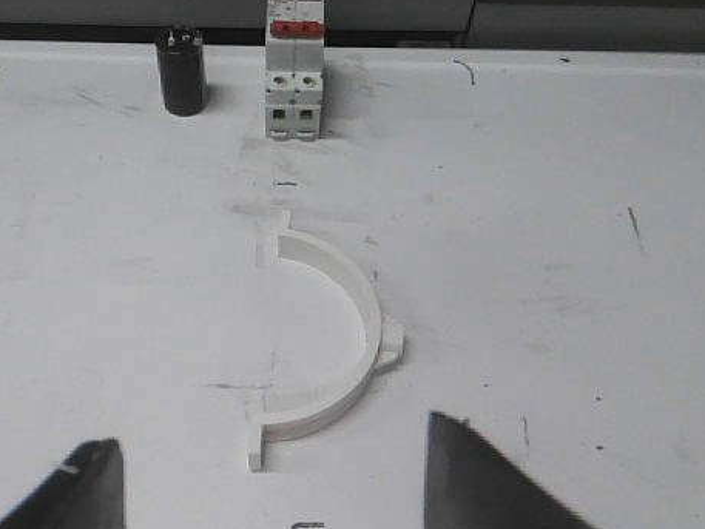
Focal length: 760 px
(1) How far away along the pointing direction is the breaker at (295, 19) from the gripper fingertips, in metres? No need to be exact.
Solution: about 0.39 metres
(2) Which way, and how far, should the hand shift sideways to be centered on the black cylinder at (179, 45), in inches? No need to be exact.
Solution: 2 inches to the left
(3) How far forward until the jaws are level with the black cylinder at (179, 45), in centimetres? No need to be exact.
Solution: about 40 centimetres
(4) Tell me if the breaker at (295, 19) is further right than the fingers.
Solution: yes
